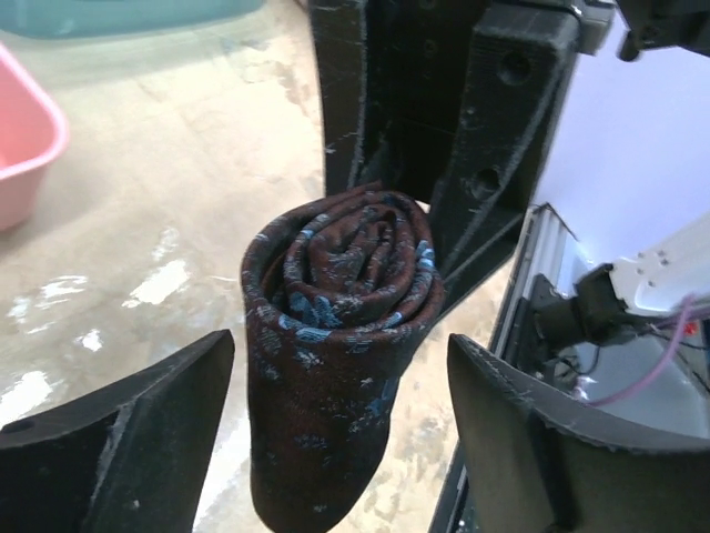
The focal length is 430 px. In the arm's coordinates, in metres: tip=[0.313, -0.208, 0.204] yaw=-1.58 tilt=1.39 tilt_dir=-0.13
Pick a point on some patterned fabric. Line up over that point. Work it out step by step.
Patterned fabric: pixel (344, 289)
Where the gripper would land: (338, 341)
Error right in the picture ≈ -0.026 m
Error up in the picture ≈ -0.006 m (as if seen from straight overhead; perspective puts the point's pixel above the landing spot)
Picture right, in the arm's axes = (cos(yaw), sin(yaw)) = (cos(-1.58), sin(-1.58)) = (-0.009, -1.000)
Picture up, in the arm's axes = (-sin(yaw), cos(yaw)) = (1.000, -0.009)
Move = error right × picture right + error up × picture up = -0.026 × (-0.009, -1.000) + (-0.006) × (1.000, -0.009) = (-0.006, 0.026) m
New position = tip + move = (0.313, -0.208) + (-0.006, 0.026) = (0.307, -0.182) m
Length of the move = √((-0.006)² + 0.026²) = 0.027 m
Lined up before moving (within 0.02 m)? 0.027 ≥ 0.02, so no
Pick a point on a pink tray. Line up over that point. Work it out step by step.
Pink tray: pixel (33, 124)
Where the gripper would land: (338, 341)
Error right in the picture ≈ -0.128 m
Error up in the picture ≈ 0.138 m
Picture right, in the arm's axes = (cos(yaw), sin(yaw)) = (cos(-1.58), sin(-1.58)) = (-0.009, -1.000)
Picture up, in the arm's axes = (-sin(yaw), cos(yaw)) = (1.000, -0.009)
Move = error right × picture right + error up × picture up = -0.128 × (-0.009, -1.000) + 0.138 × (1.000, -0.009) = (0.139, 0.127) m
New position = tip + move = (0.313, -0.208) + (0.139, 0.127) = (0.452, -0.081) m
Length of the move = √(0.139² + 0.127²) = 0.188 m
Lined up before moving (within 0.02 m)? 0.188 ≥ 0.02, so no
